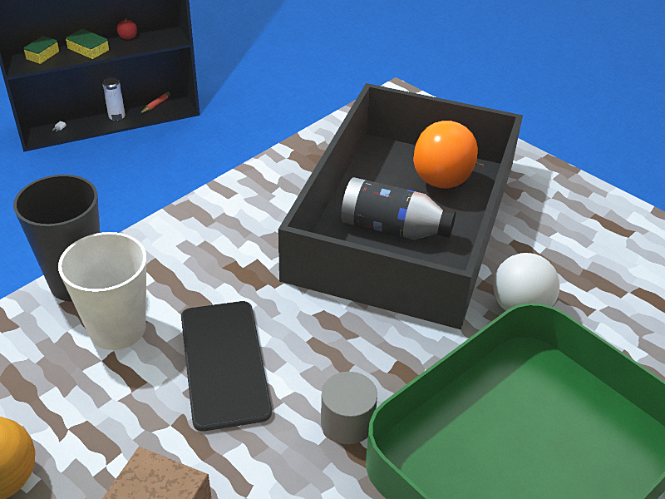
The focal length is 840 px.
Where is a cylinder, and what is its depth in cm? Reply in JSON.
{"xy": [347, 407], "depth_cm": 73.2}
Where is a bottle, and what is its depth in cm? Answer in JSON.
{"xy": [394, 210], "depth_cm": 92.3}
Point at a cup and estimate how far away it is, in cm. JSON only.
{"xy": [56, 208], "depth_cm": 86.3}
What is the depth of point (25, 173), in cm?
253.9
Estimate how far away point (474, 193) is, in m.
1.02
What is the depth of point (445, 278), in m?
0.82
